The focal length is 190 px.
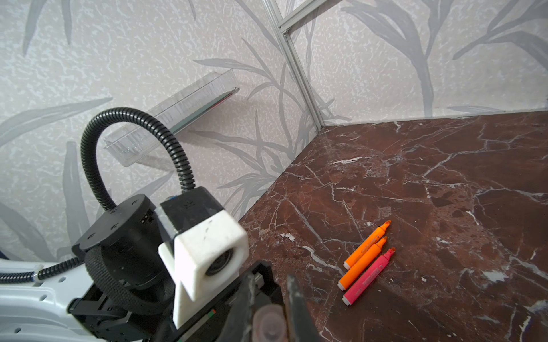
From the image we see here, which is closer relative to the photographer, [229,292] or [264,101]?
[229,292]

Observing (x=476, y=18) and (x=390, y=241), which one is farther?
(x=476, y=18)

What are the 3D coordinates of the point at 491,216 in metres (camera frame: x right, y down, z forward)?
(0.355, 0.065, 0.304)

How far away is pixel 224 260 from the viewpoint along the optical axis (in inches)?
3.94

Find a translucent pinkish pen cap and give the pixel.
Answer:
(268,324)

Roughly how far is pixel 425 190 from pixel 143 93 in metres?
0.709

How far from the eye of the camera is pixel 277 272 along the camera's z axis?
43.2 centimetres

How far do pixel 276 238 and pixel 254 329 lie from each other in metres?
0.442

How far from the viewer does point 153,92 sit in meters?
0.534

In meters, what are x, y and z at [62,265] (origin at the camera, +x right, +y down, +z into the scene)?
(-0.236, 0.101, 0.223)

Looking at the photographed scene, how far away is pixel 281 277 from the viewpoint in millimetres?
418

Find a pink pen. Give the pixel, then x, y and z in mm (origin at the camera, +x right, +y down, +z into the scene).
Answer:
(369, 276), at (170, 162, 319)

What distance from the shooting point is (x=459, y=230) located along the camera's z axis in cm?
31.2

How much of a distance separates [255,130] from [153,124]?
0.601 meters

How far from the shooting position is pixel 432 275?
0.946 feet

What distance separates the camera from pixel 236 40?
0.639 m

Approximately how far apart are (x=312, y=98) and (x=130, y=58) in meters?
0.632

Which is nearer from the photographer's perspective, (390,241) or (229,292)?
(229,292)

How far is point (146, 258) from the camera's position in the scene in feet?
0.531
